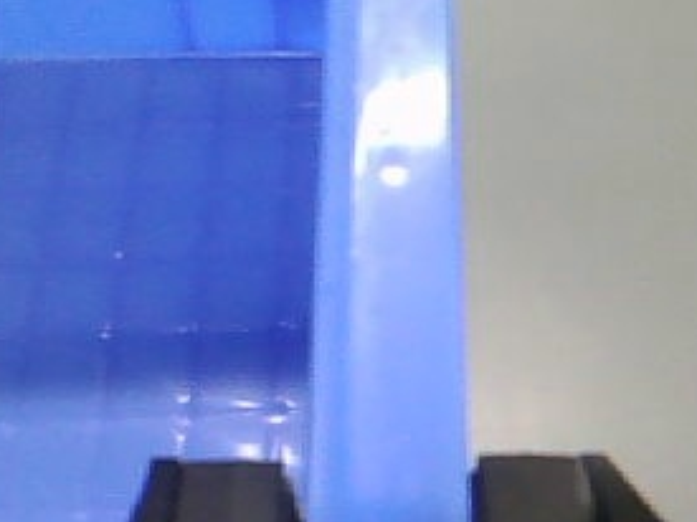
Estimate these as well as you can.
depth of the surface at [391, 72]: 6.3 inches
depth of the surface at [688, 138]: 50.1 inches
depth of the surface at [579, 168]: 49.6 inches
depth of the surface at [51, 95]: 13.4 inches
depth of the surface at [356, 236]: 5.7 inches
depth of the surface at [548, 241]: 47.9 inches
